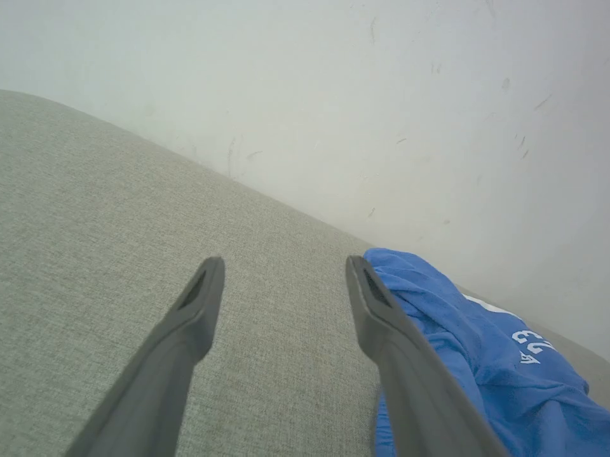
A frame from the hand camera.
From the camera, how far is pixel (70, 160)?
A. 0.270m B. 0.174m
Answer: A
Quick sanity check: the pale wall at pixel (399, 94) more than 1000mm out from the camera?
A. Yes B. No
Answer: B
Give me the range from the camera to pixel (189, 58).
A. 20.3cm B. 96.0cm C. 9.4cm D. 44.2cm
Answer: D
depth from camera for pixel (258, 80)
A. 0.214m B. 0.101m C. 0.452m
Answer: C
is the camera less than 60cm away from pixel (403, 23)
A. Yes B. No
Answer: A
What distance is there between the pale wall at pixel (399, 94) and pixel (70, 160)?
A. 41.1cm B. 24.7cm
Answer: A
